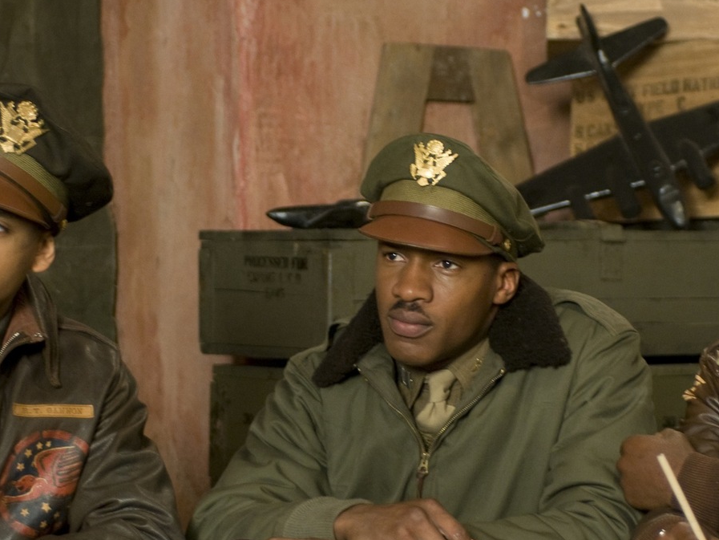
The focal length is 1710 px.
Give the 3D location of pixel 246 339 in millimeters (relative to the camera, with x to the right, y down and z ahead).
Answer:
(-339, 207, 5118)

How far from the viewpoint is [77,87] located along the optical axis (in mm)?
5729

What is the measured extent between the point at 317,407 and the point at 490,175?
60cm

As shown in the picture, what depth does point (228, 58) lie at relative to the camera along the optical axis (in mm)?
5820

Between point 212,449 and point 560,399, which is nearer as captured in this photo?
point 560,399

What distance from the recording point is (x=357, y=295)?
190 inches

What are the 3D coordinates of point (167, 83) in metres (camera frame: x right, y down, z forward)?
(-0.66, -0.64, 5.87)

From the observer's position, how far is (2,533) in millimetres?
3103

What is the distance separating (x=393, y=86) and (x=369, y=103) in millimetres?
104

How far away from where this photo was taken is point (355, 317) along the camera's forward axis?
3515 mm

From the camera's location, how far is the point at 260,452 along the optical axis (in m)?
3.48

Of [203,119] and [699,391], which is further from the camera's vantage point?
[203,119]

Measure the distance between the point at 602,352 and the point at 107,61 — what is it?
288 centimetres

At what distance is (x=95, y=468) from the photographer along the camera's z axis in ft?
10.6

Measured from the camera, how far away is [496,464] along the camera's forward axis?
11.1 feet

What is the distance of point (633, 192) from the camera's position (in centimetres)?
541

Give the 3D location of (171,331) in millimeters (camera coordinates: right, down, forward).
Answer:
(-649, 213, 5881)

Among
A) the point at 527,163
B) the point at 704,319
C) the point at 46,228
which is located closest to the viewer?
the point at 46,228

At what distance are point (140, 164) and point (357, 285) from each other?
4.38ft

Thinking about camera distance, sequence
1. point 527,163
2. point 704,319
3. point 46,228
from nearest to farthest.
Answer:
point 46,228 → point 704,319 → point 527,163

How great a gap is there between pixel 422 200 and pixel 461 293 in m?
0.20

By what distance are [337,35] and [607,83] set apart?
953mm

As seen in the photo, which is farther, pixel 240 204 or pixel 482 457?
pixel 240 204
